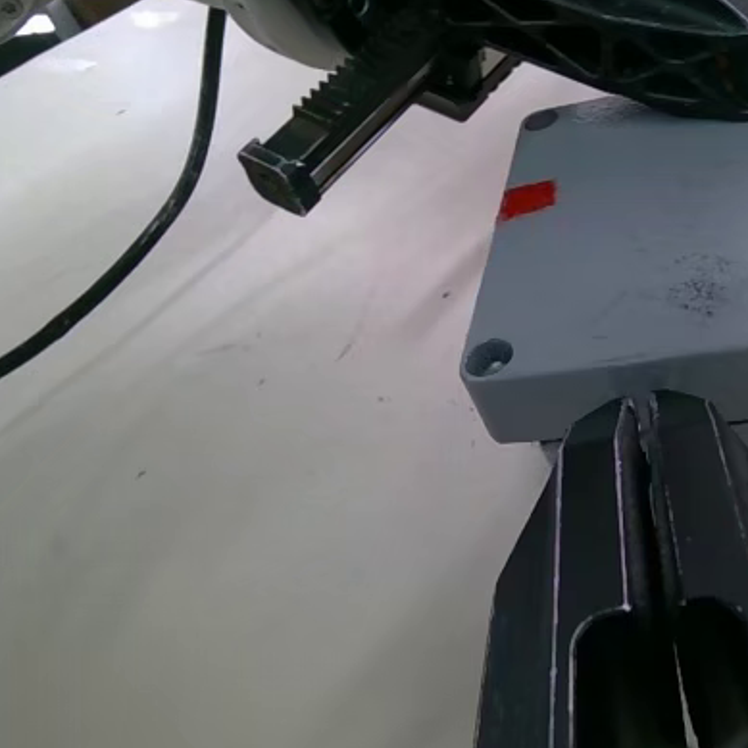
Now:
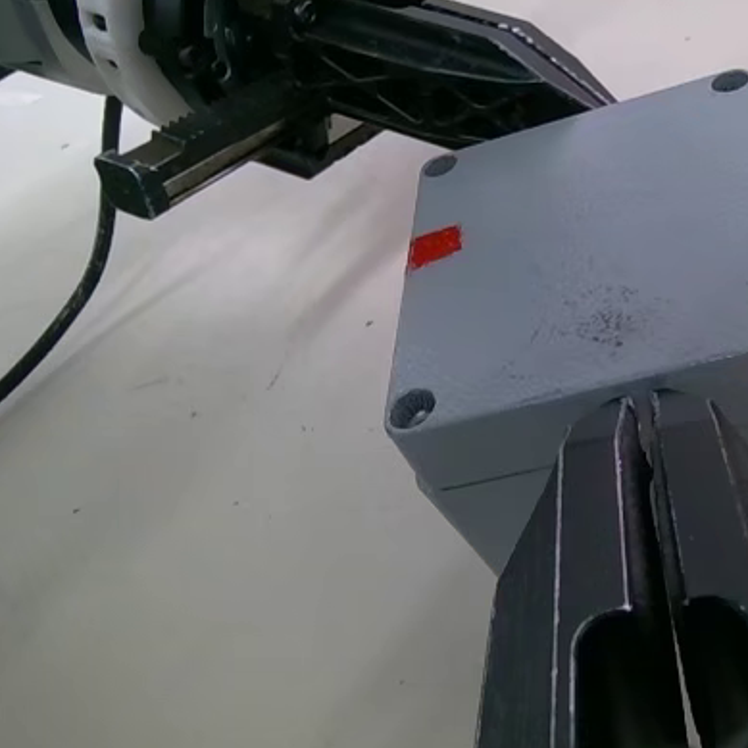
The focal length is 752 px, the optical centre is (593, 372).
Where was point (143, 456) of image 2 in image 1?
[213, 421]
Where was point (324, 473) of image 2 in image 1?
[405, 446]
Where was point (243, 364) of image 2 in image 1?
[315, 332]
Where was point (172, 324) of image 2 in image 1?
[240, 289]
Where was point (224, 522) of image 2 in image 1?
[300, 492]
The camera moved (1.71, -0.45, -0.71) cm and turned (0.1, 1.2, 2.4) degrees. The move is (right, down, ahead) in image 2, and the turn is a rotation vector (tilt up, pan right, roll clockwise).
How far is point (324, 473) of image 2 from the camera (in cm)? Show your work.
Same point in image 1: (405, 446)
Lens distortion: small
Without the rotation = (405, 446) rotated by (-0.1, -1.2, -2.4) degrees = (391, 456)
Shift in x = 391 - 324 = 67 px
Pixels from centre = 391 - 593 = -202 px
Depth = (focal length * move right - pixels from centre * move ahead) / shift = (752 * 1.71 - (-202) * (-0.71)) / 67 = (1285.92 - 143.42) / 67 = 1142.5 / 67 = 17.1 cm
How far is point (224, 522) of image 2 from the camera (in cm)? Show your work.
Same point in image 1: (300, 492)
Lens distortion: small
Without the rotation = (300, 492) rotated by (-0.1, -1.2, -2.4) degrees = (287, 507)
Shift in x = 287 - 224 = 63 px
Pixels from centre = 287 - 593 = -306 px
Depth = (focal length * move right - pixels from centre * move ahead) / shift = (752 * 1.71 - (-306) * (-0.71)) / 63 = (1285.92 - 217.26) / 63 = 1068.66 / 63 = 17.0 cm
